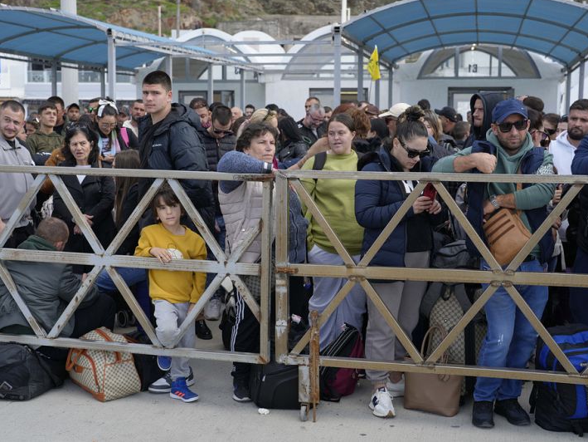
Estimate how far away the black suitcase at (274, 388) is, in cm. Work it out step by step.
Endpoints: (250, 385), (298, 385)
True size ≈ 28.7 cm
Size in pixels = 298 − 250 = 48 px
Focal length ≈ 700 px
Distance from the camera = focal length × true size ÷ size in pixels = 700 × 28.7 ÷ 48 = 418.5 cm
